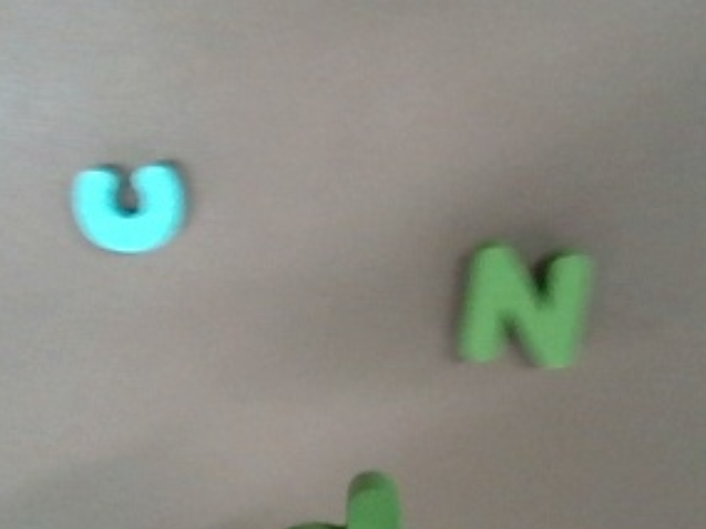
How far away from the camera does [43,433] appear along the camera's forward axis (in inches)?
10.25

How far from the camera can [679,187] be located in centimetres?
25.5

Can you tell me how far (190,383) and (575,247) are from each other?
110 millimetres

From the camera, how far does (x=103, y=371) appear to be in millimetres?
257

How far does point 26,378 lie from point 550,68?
0.522 ft

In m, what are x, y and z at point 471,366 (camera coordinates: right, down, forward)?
(0.032, 0.028, 0.263)

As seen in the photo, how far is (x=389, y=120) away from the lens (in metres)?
0.246

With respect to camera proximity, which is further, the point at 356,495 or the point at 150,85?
the point at 150,85

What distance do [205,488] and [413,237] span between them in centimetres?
9.0

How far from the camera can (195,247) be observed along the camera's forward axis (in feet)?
0.822

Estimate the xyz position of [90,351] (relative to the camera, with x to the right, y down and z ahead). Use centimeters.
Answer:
(-6.9, 2.3, 25.6)

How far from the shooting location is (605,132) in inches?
9.86

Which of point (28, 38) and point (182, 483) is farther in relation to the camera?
point (182, 483)

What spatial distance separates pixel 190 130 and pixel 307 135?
2.9 cm

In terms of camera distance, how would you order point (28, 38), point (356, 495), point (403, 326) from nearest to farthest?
point (356, 495) → point (28, 38) → point (403, 326)

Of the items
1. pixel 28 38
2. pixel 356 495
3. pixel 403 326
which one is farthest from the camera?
pixel 403 326

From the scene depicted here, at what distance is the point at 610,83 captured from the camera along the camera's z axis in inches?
9.75

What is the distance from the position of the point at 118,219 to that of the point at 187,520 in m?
0.087

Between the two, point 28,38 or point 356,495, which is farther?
point 28,38

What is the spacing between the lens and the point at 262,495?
269 millimetres

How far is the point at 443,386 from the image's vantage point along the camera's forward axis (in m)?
0.264

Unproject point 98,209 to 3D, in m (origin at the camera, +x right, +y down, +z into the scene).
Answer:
(-0.063, -0.014, 0.243)

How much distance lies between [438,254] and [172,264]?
69 millimetres
